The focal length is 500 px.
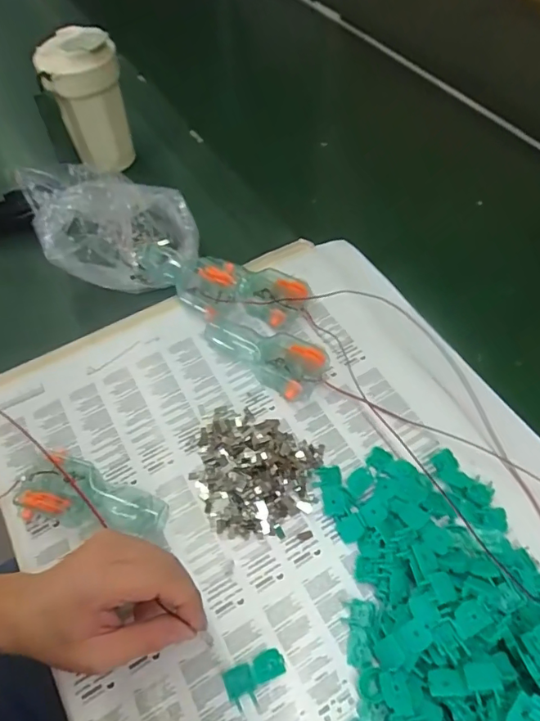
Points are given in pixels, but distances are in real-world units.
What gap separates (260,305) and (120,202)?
18.1cm

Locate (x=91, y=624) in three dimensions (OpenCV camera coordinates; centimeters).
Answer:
(-11.3, 16.6, 31.5)

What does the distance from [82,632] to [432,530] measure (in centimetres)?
25.6

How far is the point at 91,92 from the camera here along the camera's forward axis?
0.57m

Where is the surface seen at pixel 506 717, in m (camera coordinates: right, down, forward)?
(0.140, 0.212, 0.299)

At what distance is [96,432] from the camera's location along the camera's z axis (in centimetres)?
45.8

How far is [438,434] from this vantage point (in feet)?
1.45

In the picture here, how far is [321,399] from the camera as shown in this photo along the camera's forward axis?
18.67 inches

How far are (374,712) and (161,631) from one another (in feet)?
0.51

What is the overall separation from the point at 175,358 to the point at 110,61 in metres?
0.34

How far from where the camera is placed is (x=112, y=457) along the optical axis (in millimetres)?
446

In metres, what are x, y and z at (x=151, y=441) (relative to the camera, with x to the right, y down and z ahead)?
(-0.107, 0.074, 0.453)

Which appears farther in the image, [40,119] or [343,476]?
[40,119]

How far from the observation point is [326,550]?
15.85 inches

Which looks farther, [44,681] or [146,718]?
[44,681]

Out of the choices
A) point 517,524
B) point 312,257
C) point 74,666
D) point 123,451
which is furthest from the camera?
point 312,257

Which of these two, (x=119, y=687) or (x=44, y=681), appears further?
(x=44, y=681)

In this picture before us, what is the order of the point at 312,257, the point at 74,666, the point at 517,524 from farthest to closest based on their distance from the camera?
1. the point at 312,257
2. the point at 517,524
3. the point at 74,666

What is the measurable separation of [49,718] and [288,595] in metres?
0.22

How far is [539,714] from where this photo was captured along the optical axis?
0.29 meters

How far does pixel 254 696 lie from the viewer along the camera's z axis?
0.35 meters

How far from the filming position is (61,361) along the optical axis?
50.6cm

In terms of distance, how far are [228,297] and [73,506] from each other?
239mm
